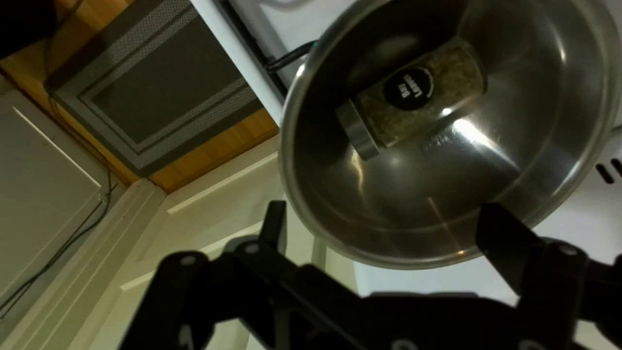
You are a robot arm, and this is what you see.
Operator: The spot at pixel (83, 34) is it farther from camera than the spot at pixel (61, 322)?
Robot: Yes.
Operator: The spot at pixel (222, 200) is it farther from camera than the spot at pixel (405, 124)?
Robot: Yes.
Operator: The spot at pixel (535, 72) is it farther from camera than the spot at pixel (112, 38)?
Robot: No.
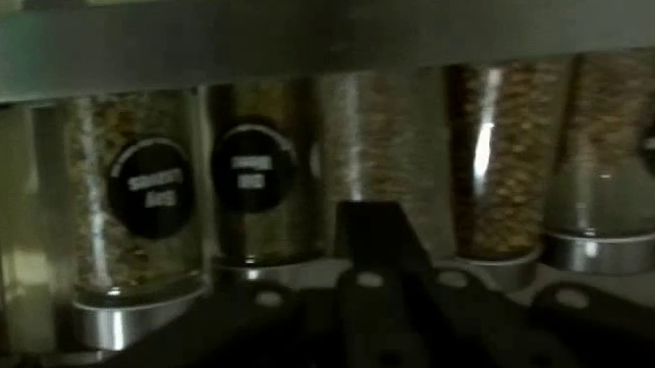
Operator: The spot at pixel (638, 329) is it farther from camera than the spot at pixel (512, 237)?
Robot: No.
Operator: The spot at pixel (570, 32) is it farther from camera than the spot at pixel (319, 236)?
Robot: No.
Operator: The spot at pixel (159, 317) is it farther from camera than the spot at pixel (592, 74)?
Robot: No.
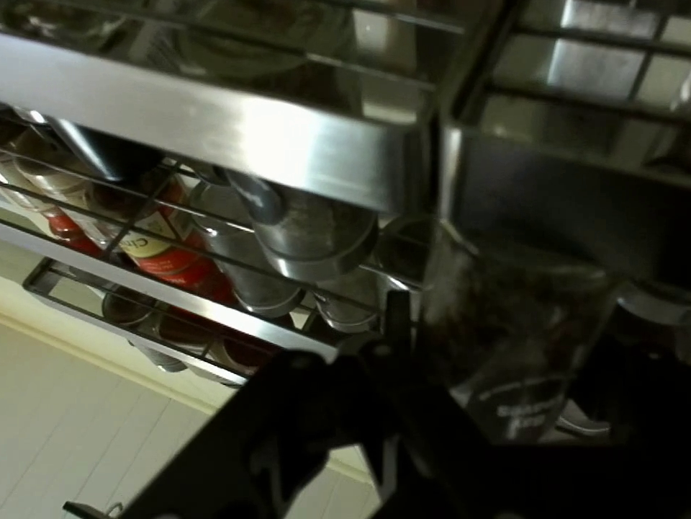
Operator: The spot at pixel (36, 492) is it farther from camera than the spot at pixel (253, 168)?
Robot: Yes.
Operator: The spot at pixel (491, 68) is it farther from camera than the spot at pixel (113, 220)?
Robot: No.
